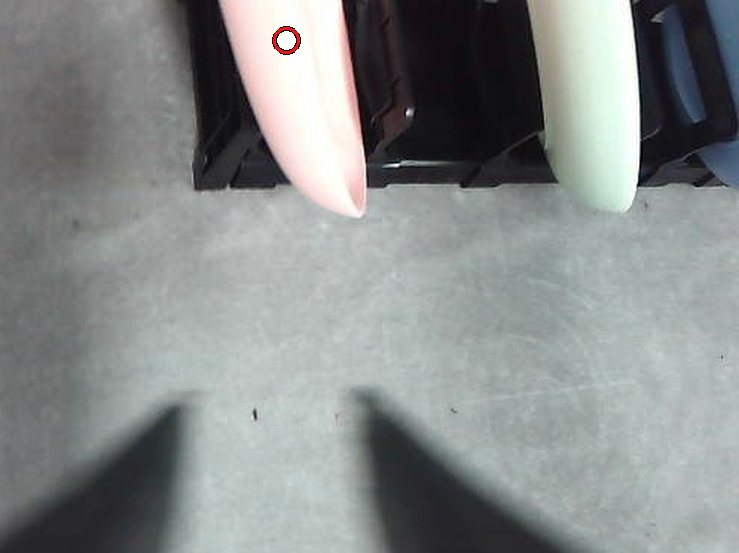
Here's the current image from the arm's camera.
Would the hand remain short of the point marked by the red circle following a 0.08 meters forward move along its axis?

Yes.

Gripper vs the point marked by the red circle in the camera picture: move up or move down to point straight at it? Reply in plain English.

Head up to aim at the point marked by the red circle.

